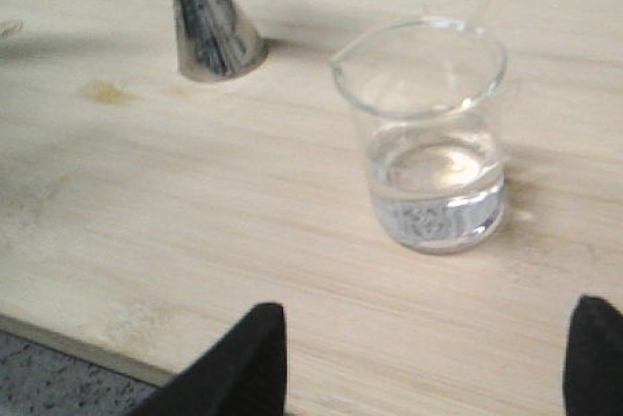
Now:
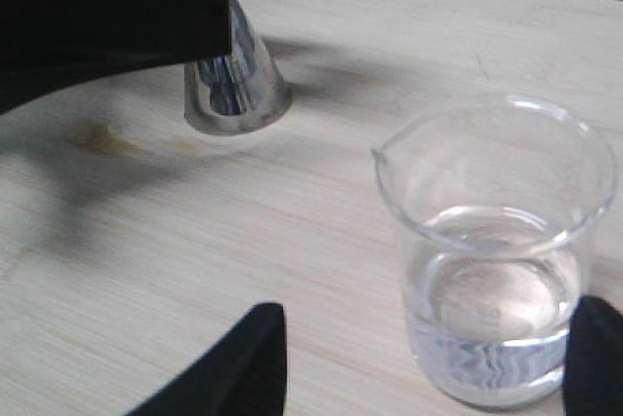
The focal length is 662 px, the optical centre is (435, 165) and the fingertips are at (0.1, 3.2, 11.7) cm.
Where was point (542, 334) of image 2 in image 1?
[470, 192]
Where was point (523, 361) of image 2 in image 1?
[460, 215]
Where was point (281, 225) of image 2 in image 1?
[266, 144]
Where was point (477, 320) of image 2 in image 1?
[423, 187]
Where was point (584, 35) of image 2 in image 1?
out of view
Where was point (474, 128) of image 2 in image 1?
[408, 42]
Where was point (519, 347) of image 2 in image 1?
[454, 206]
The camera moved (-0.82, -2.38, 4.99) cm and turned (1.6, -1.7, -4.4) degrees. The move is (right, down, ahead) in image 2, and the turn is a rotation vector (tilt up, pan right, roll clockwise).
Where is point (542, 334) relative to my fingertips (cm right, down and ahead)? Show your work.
Same point in image 1: (470, 192)
Lens distortion: small
With the camera's turn undone = (470, 192) rotated by (-1.6, 1.7, 4.4) degrees = (487, 214)
Shift in y = 214 - 334 = -120 px
Pixels from centre = 214 - 165 = 49 px
Depth = (focal length * move down - pixels from centre * move ahead) / shift = (662 * (-2.38) - 49 * 4.99) / (-120) = (-1575.56 - 244.51) / (-120) = -1820.07 / (-120) = 15.2 cm
Right of the camera = (x - centre x) * depth / focal length = (542 - 435) * 15.2 / 662 = 2.5 cm
Down from the camera = (y - centre y) * depth / focal length = (334 - 165) * 15.2 / 662 = 3.9 cm
From the fingertips = (right, down, depth) - fingertips = (2.5, 3.9, 15.2) - (0.1, 3.2, 11.7) = (2.4, 0.7, 3.5) cm
Is that point where the fingertips would close? no
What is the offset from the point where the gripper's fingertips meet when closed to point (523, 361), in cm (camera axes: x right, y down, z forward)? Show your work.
Same point in image 1: (460, 215)
Lens distortion: small
With the camera's turn undone = (460, 215) rotated by (-1.6, 1.7, 4.4) degrees = (475, 236)
Shift in y = 236 - 361 = -125 px
Pixels from centre = 236 - 165 = 71 px
Depth = (focal length * move down - pixels from centre * move ahead) / shift = (662 * (-2.38) - 71 * 4.99) / (-125) = (-1575.56 - 354.29) / (-125) = -1929.85 / (-125) = 15.4 cm
Right of the camera = (x - centre x) * depth / focal length = (523 - 435) * 15.4 / 662 = 2.0 cm
Down from the camera = (y - centre y) * depth / focal length = (361 - 165) * 15.4 / 662 = 4.6 cm
From the fingertips = (right, down, depth) - fingertips = (2.0, 4.6, 15.4) - (0.1, 3.2, 11.7) = (1.9, 1.4, 3.7) cm
Is that point where the fingertips would close? no
